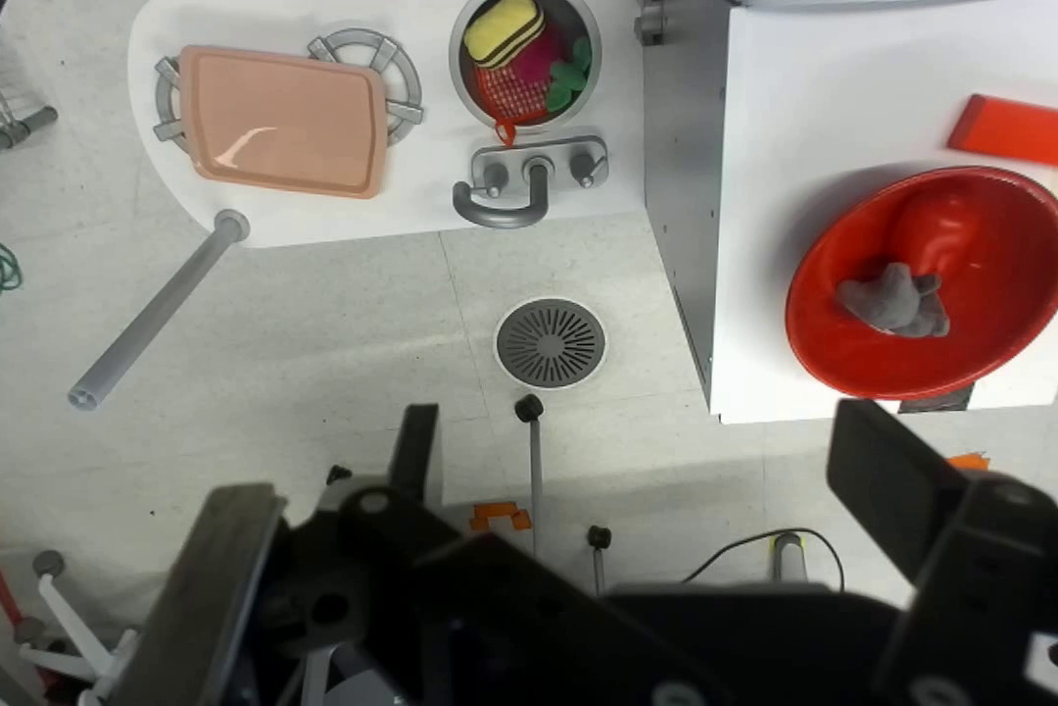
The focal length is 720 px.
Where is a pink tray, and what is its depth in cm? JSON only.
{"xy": [285, 118], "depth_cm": 80.3}
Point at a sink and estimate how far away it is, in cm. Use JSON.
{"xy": [600, 90], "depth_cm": 80.1}
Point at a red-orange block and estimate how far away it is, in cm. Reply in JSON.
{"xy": [1044, 135], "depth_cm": 41.9}
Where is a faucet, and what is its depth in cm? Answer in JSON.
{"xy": [516, 218], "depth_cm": 73.2}
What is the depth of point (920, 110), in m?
0.423
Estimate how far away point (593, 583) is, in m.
1.952
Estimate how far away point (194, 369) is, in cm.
165.3
